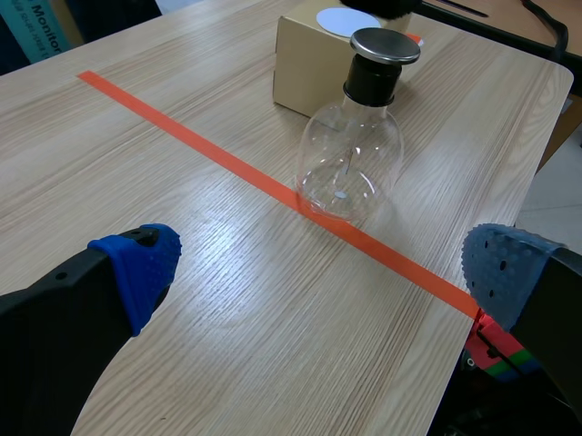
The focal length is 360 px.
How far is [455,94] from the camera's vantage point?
0.493 metres

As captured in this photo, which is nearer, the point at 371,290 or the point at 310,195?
the point at 371,290

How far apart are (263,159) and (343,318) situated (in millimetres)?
189

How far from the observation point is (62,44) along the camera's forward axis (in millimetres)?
512

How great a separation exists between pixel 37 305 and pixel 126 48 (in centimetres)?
53.2

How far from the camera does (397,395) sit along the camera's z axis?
0.249m

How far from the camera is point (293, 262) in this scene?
1.010 ft

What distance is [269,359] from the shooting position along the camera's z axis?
257 millimetres

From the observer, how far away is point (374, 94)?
25.9 centimetres

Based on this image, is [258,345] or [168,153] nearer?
[258,345]

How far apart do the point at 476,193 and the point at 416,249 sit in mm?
113

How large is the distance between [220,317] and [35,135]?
0.289 m

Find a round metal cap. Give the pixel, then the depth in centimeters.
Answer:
(386, 44), 24.1 centimeters

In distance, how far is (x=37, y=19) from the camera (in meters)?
0.490

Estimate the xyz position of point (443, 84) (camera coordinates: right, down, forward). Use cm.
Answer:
(21.2, -20.1, 50.5)

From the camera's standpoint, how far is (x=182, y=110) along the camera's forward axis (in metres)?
0.420

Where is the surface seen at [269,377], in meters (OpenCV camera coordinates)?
(-0.017, 0.107, 0.250)

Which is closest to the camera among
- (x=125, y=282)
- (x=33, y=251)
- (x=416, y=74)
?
(x=125, y=282)
